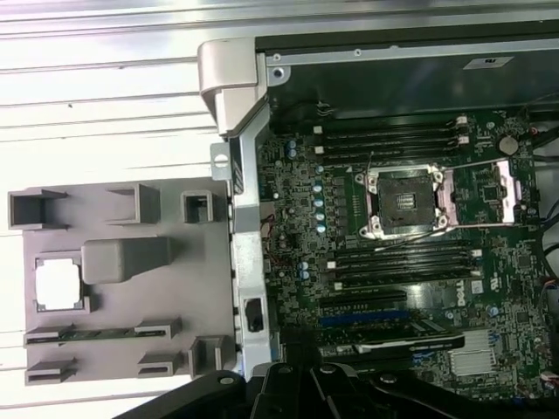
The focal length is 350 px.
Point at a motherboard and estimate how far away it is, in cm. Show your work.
Location: (400, 222)
Edge pixels: (395, 116), (409, 368)
Apparent size = sqrt((409 - 395)^2 + (368 - 116)^2) = 252 px
Physical size ≈ 26.3 cm
Depth = focal length * physical size / apparent size = 350 * 26.3 / 252 = 36.5 cm
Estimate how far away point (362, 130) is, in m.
0.362
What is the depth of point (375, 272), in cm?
35.7
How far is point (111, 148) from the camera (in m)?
0.376
